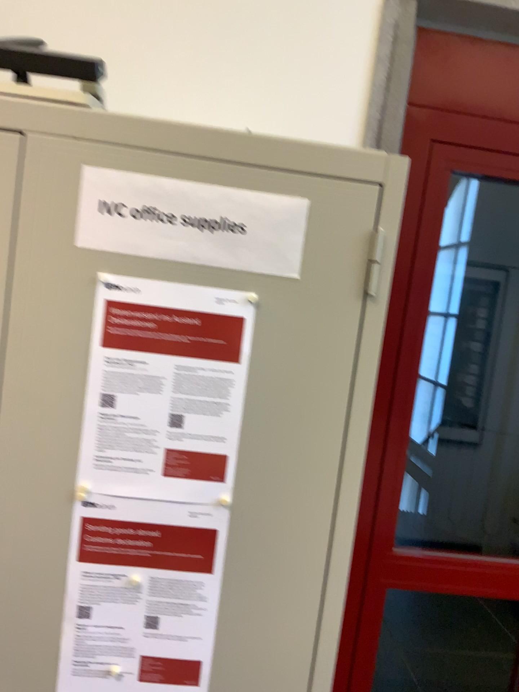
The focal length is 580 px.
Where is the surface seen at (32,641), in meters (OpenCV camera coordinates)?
(-0.31, 0.42, 0.80)

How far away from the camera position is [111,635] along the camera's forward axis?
805 millimetres

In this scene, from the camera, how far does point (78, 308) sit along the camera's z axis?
77 centimetres

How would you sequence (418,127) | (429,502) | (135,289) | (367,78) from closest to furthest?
(135,289), (367,78), (418,127), (429,502)

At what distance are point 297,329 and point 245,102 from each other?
28.0 inches

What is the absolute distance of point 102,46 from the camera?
1.25 m

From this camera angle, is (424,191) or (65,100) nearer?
(65,100)

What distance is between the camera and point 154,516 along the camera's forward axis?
2.60 feet

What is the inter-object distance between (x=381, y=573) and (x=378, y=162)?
3.60 feet

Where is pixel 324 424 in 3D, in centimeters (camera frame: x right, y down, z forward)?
(9, 12, 80)

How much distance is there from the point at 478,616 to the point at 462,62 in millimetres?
3101

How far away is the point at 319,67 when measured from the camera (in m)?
1.28

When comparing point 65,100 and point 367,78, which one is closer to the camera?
point 65,100

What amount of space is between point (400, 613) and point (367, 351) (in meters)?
3.01

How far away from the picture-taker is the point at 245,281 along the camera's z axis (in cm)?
77

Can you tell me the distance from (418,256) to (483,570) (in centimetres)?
81

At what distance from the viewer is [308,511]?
2.64 ft

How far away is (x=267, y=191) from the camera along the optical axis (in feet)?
2.51

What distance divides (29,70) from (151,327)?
43 centimetres

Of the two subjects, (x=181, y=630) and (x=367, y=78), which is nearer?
(x=181, y=630)

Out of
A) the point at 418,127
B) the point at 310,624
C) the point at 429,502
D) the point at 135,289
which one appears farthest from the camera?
the point at 429,502

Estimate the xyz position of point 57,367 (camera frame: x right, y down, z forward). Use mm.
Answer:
(-269, 39, 770)

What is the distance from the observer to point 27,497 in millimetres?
784
